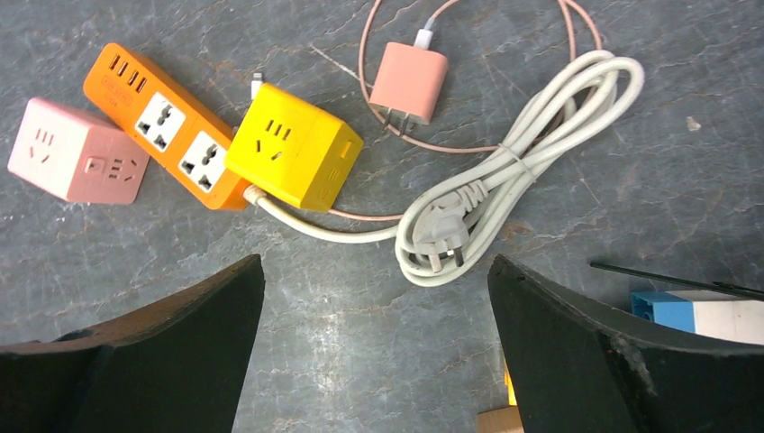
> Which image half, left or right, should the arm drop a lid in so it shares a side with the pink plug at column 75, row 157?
Left.
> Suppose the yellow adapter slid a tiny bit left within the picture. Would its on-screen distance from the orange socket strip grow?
No.
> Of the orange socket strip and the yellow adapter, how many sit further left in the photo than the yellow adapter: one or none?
One.
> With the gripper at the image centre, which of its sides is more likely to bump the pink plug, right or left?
Left.
